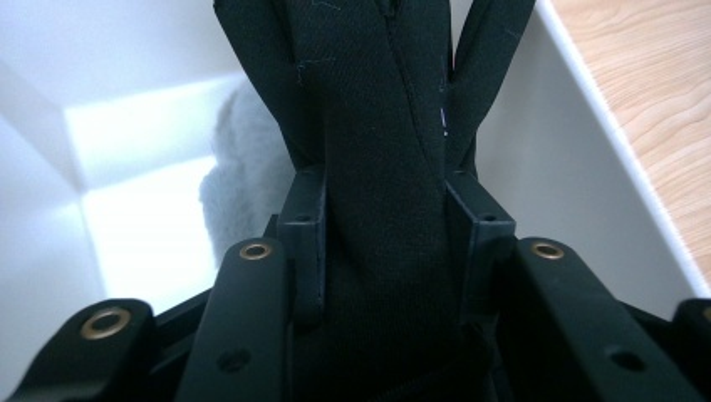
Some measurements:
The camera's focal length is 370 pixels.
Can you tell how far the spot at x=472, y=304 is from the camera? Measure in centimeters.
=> 9 cm
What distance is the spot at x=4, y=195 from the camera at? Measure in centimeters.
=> 16 cm
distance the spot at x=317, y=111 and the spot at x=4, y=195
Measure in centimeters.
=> 16 cm
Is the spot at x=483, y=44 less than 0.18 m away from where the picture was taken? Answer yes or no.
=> Yes
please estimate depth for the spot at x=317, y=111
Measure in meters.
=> 0.10 m
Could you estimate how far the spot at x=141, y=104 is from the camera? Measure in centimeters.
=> 24 cm
